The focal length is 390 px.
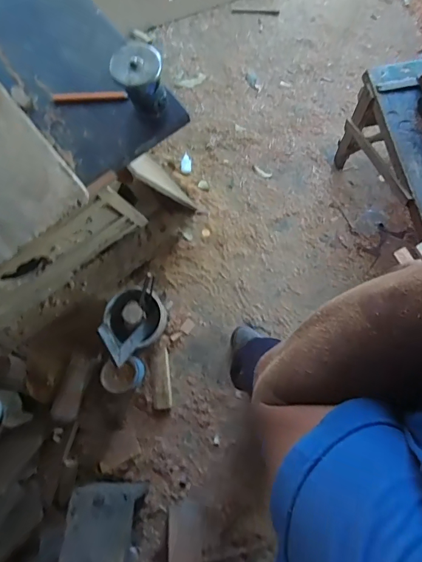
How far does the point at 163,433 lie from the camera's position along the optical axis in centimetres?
149.7

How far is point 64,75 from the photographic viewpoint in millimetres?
711

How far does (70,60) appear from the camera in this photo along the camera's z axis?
0.714 meters

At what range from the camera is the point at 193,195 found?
5.168ft

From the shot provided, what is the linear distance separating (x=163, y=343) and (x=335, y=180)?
937mm

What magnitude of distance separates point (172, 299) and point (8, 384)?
1.944 feet

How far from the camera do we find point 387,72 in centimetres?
107.1

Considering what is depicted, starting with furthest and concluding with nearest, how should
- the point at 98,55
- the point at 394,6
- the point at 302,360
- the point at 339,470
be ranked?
1. the point at 394,6
2. the point at 98,55
3. the point at 302,360
4. the point at 339,470

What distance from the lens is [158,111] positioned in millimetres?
660

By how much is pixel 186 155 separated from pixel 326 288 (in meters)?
0.793

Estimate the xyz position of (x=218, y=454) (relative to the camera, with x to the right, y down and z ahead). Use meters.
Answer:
(0.042, 0.563, 1.474)

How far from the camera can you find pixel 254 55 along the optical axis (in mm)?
1658

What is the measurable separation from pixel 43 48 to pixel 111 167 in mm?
305

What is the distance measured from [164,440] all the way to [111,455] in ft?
0.580

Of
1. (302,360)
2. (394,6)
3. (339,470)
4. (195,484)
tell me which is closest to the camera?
(339,470)

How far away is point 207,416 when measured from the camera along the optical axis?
1477mm

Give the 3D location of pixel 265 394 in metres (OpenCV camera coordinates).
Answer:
(0.040, 0.074, 0.287)

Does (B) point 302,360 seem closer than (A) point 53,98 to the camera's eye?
Yes

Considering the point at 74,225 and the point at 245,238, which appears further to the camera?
the point at 245,238

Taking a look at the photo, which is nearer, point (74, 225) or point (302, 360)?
point (302, 360)

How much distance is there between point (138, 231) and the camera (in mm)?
1459

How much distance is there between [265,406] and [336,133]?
1.606 metres

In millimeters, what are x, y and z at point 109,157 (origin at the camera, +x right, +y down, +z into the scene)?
(-176, -227, 684)
